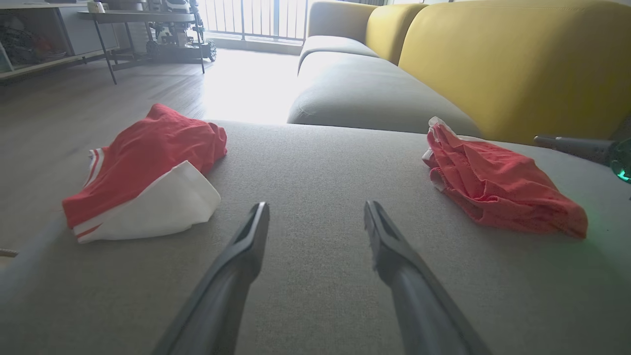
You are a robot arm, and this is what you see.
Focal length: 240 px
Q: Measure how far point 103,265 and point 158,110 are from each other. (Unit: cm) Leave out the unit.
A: 20.7
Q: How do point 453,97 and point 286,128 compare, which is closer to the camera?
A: point 286,128
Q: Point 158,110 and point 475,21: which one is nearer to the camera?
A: point 158,110
